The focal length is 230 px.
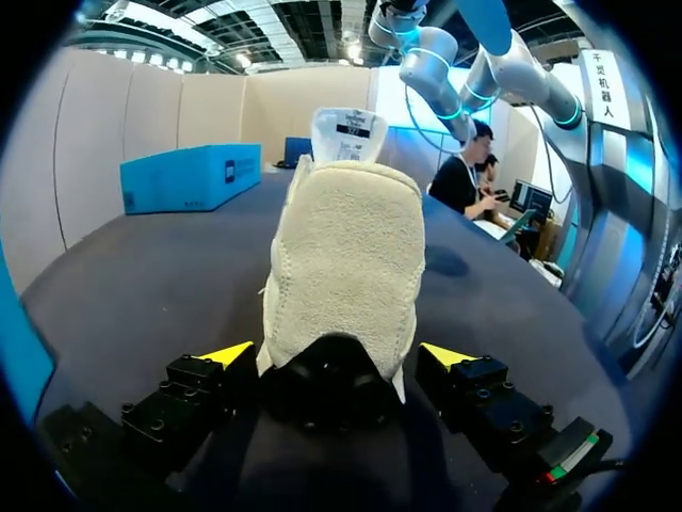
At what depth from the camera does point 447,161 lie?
1.194 meters

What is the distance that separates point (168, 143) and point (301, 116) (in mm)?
1500

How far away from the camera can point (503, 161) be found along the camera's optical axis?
1803 millimetres

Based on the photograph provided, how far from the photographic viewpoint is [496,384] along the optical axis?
0.186 ft

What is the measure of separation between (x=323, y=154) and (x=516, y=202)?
8.938 ft

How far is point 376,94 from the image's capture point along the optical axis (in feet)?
5.969

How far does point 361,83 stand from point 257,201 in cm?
217.3

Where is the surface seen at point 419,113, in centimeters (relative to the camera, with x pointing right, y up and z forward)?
(68.4, 125.4, 152.8)

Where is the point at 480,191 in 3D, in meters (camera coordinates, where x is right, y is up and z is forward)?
(0.989, 0.489, 1.302)

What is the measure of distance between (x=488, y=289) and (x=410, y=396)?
0.630ft

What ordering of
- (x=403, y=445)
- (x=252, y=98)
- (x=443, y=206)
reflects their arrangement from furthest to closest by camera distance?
(x=252, y=98), (x=443, y=206), (x=403, y=445)

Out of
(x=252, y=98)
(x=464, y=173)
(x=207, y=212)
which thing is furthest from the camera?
(x=252, y=98)

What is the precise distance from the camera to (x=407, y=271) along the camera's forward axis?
0.063 m

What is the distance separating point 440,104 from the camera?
427 millimetres

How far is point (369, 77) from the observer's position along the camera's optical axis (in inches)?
68.45

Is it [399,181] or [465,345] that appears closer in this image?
[399,181]

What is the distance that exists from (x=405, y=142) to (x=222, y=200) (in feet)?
6.258

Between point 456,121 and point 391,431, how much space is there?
73.6cm

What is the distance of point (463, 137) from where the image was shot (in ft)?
1.966

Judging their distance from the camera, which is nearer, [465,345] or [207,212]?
[465,345]

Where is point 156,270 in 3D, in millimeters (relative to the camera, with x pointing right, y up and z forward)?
(-219, -11, 205)

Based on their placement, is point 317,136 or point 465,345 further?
point 317,136

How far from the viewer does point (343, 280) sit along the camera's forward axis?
0.060 m
